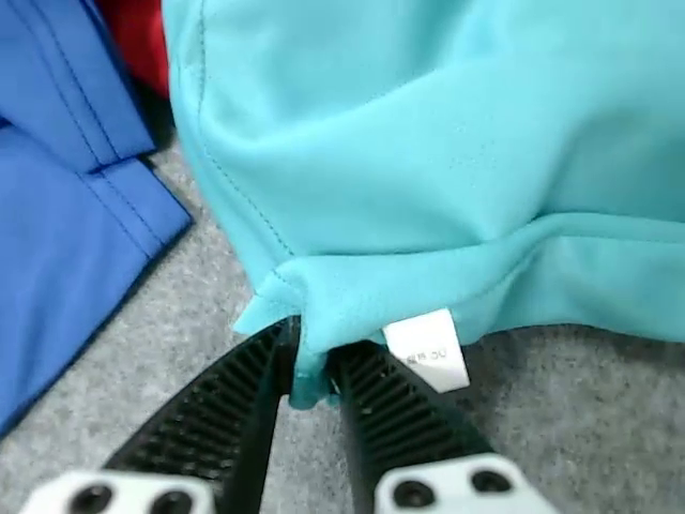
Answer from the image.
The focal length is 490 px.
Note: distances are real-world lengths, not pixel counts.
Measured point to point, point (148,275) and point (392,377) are four inches apart.
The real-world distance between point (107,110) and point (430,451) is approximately five inches.
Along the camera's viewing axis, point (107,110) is six inches out.
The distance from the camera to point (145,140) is six inches.
